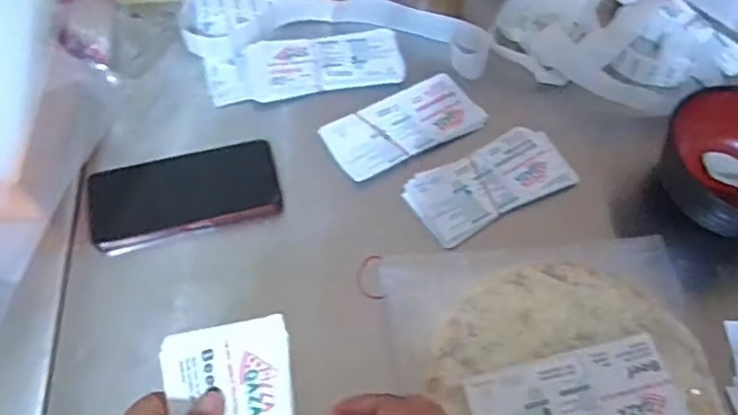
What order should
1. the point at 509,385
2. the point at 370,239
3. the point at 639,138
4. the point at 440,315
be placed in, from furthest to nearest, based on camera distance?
the point at 639,138
the point at 370,239
the point at 440,315
the point at 509,385

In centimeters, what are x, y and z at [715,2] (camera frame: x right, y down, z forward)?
(39.1, -23.2, 70.4)

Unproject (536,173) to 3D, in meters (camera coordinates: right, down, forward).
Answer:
(0.158, -0.032, 0.597)

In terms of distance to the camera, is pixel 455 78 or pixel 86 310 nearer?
pixel 86 310

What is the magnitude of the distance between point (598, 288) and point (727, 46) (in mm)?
376

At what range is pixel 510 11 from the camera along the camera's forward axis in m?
0.68

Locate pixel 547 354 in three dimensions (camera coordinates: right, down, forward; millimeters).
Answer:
(127, 104, 456)

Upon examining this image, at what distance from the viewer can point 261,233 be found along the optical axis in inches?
22.25

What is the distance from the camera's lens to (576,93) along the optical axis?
66.9 cm

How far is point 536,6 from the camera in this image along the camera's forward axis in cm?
66.6

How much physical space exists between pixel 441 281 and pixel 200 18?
39.8cm

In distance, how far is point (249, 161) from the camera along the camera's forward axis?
599mm

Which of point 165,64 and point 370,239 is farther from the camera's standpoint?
point 165,64

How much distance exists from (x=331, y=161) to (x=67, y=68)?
10.06 inches

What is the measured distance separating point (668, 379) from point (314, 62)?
0.43 metres

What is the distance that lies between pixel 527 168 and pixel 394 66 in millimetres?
175

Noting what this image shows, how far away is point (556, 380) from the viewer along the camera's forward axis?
1.450 feet

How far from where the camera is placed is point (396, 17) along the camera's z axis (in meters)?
0.69

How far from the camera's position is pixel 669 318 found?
0.48m

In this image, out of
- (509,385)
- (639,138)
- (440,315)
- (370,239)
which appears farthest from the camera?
(639,138)

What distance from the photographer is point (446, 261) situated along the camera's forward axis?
0.53 meters

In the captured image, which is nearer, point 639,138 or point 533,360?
point 533,360

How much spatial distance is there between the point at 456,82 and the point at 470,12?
16.8cm
